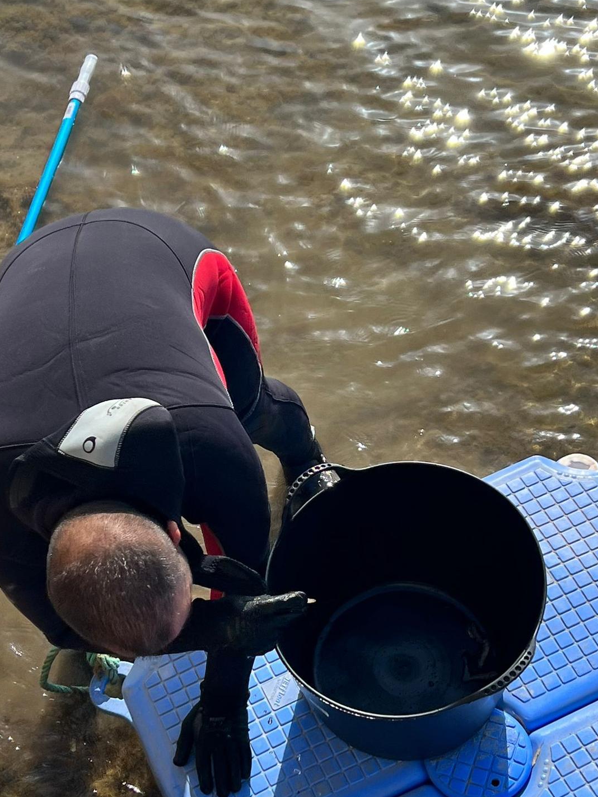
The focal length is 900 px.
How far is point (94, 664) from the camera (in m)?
2.586
